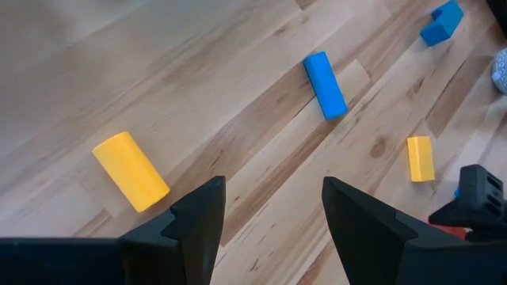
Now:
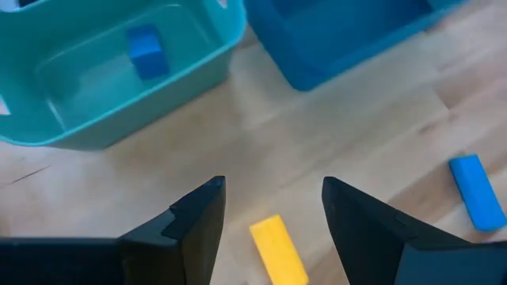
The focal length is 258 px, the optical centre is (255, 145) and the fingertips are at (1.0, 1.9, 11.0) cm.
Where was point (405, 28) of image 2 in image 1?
out of view
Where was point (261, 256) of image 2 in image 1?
[113, 179]
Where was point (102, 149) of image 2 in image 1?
out of view
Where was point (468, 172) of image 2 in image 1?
[318, 69]
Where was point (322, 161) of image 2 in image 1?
[174, 72]
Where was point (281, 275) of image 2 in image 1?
[136, 195]
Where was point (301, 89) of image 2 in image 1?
out of view
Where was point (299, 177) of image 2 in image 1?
[148, 93]
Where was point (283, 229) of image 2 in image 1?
[132, 147]
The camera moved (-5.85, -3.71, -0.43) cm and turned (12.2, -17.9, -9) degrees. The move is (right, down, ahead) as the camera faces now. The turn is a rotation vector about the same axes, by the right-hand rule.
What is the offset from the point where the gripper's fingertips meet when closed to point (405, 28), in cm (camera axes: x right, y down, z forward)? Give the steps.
In image 1: out of view, so can't triangulate
Depth ~ 24.3 cm
Right of the camera ~ 14.4 cm
Down from the camera ~ -11.1 cm
Offset = (right, down, depth) - fingertips = (14.4, -11.1, 24.3) - (1.0, 1.9, 11.0) = (13.4, -13.0, 13.3) cm
Would closing now pinch that exact spot? no
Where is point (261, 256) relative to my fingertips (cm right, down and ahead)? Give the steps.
In image 1: (113, 179)
Lens distortion: small
Without the rotation = (113, 179) rotated by (-12.2, 17.9, 9) degrees = (194, 215)
Shift in x = 194 - 261 = -67 px
Pixels from centre = 194 - 255 = -61 px
Depth = (focal length * move right - pixels from centre * move ahead) / shift = (258 * (-5.85) - (-61) * (-0.43)) / (-67) = (-1509.3 - 26.23) / (-67) = -1535.53 / (-67) = 22.9 cm
Right of the camera = (x - centre x) * depth / focal length = (261 - 255) * 22.9 / 258 = 0.5 cm
Down from the camera = (y - centre y) * depth / focal length = (256 - 145) * 22.9 / 258 = 9.9 cm
Offset = (right, down, depth) - fingertips = (0.5, 9.9, 22.9) - (1.0, 1.9, 11.0) = (-0.5, 8.0, 11.9) cm
Would closing now pinch that exact spot? no
